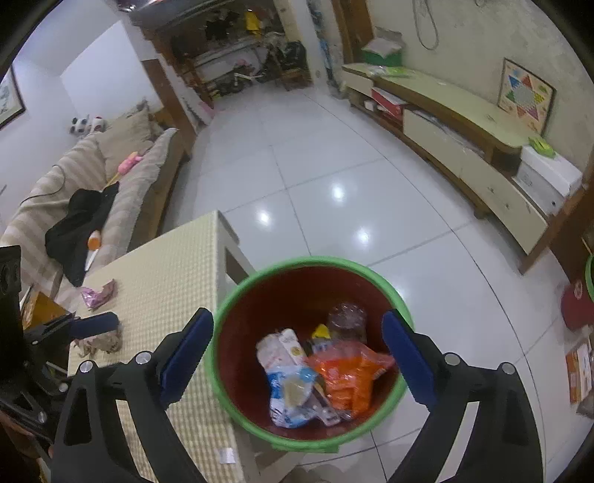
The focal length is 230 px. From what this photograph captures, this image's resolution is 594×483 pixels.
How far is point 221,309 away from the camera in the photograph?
286 mm

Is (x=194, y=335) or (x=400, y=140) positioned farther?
(x=400, y=140)

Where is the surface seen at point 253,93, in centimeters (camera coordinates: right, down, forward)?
(-69.2, -246.3, 293.9)

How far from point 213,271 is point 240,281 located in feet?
0.709

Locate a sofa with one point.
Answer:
[74, 185]

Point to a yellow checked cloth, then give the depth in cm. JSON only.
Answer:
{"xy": [167, 268], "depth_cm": 41.2}

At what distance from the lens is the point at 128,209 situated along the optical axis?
33.01 inches

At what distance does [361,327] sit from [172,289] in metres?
0.336

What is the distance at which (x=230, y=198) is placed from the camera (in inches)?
50.65

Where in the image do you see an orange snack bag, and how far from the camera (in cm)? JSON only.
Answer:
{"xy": [349, 378], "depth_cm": 25.1}

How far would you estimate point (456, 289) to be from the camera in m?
0.667

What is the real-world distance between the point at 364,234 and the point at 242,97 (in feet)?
11.099

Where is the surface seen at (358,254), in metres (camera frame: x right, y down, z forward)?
(0.237, 0.015, 0.859)

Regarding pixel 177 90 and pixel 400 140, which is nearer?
pixel 400 140

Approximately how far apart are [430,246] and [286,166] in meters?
0.948

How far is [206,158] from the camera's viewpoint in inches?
69.32

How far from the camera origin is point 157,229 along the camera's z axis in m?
1.142

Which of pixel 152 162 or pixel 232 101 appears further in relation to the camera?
pixel 232 101

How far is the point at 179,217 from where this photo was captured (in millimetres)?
1325

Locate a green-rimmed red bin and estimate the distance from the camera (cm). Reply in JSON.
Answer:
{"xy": [222, 308], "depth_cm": 28.6}

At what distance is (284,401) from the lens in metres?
0.240

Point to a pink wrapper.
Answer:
[98,296]
